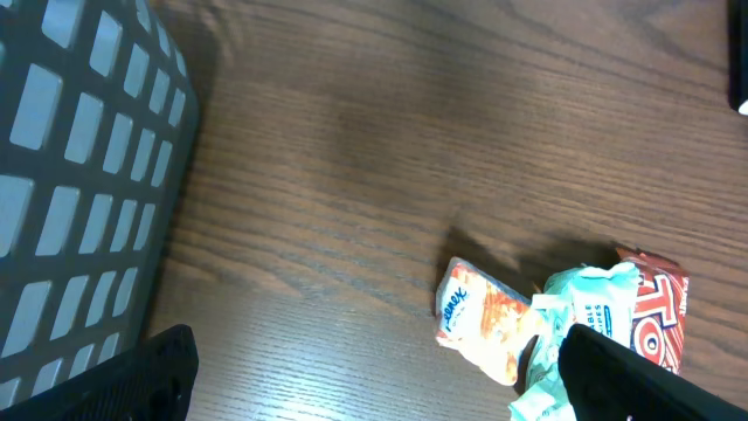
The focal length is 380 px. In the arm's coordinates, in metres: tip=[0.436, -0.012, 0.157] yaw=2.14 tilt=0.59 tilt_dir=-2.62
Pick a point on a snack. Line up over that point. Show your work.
Snack: pixel (489, 322)
Where the gripper would land: (366, 293)
Gap right in the image ≈ 0.069 m
Gap up in the image ≈ -0.012 m
Image right, in the arm's axes = (cos(yaw), sin(yaw)) = (cos(2.14), sin(2.14)) = (-0.539, 0.842)
Image up, in the arm's axes = (-sin(yaw), cos(yaw)) = (-0.842, -0.539)
Move = gap right * image right + gap up * image up = 0.069 * (-0.539, 0.842) + (-0.012) * (-0.842, -0.539) = (-0.027, 0.065) m
Target = tip + move = (0.436, -0.012) + (-0.027, 0.065) = (0.409, 0.053) m
Length of the move = sqrt((-0.027)^2 + 0.065^2) = 0.070 m
Already lined up (within 0.02 m)? 0.070 >= 0.02, so no
